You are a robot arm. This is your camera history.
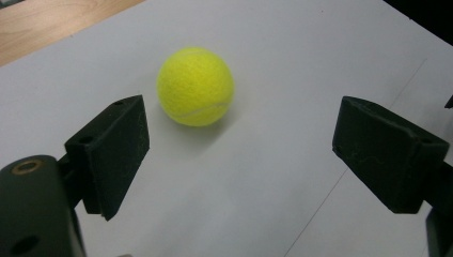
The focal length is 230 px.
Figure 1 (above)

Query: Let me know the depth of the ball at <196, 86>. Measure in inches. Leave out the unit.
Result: 6.8
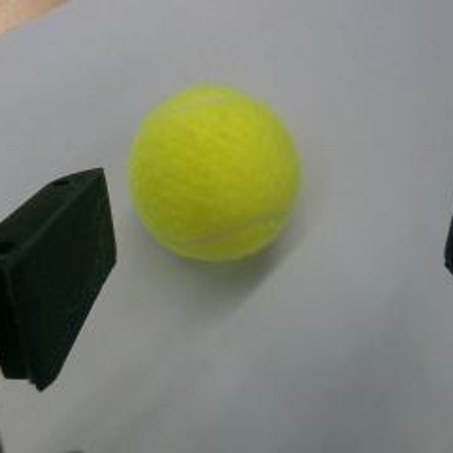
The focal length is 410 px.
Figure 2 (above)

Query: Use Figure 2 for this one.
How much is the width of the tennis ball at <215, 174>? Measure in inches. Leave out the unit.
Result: 2.4
